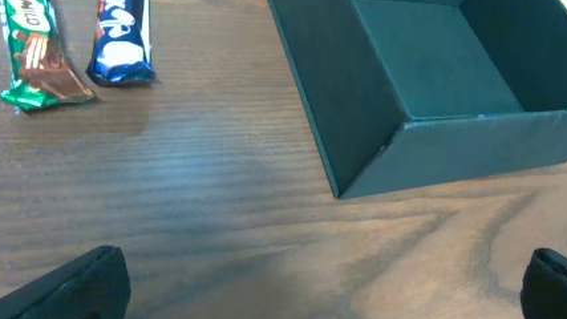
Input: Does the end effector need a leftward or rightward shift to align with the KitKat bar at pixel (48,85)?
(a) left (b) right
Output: a
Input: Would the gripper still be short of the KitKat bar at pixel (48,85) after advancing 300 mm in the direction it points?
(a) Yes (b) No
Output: b
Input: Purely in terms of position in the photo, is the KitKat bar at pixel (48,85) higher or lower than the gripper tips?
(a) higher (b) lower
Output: a
